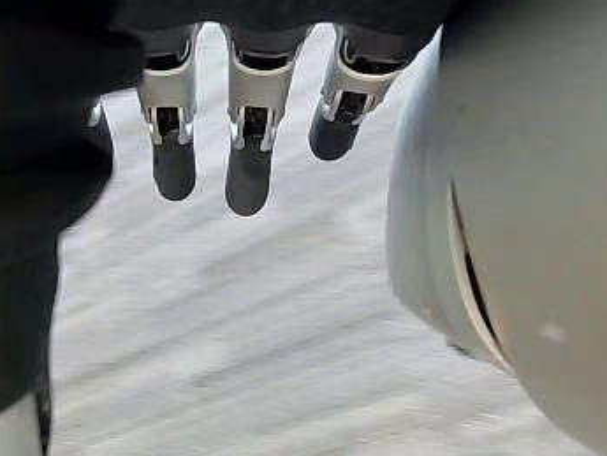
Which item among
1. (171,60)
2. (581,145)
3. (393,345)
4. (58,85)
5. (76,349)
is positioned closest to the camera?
(58,85)

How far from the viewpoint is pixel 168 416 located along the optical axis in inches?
27.13

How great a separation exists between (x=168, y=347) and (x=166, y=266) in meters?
0.11

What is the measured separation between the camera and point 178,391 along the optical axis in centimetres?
68.9

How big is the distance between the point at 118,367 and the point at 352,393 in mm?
328

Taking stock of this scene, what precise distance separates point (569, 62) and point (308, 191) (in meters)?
0.60

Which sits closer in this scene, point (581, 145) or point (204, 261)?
point (581, 145)

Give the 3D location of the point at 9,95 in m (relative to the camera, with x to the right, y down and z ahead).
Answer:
(-0.025, -0.012, 0.042)

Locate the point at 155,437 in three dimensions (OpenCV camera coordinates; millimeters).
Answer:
(-196, 279, 691)

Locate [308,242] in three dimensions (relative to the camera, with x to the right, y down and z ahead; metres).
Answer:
(0.005, 0.016, 0.659)

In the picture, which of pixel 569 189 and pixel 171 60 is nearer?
pixel 569 189

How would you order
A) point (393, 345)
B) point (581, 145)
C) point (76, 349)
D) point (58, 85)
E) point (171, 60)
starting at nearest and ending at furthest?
point (58, 85) < point (581, 145) < point (171, 60) < point (393, 345) < point (76, 349)

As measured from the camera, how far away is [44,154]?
1.96 inches

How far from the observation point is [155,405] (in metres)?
0.70

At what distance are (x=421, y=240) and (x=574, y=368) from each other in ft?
0.11

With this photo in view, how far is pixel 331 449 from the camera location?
0.62m

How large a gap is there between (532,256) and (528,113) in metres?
0.02

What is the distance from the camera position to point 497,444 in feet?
1.87

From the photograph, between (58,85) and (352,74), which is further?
(352,74)

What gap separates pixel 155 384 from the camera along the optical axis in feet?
2.30

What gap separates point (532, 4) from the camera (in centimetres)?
7.5

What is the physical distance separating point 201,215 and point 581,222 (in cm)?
65.8

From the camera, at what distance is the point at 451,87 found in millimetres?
89
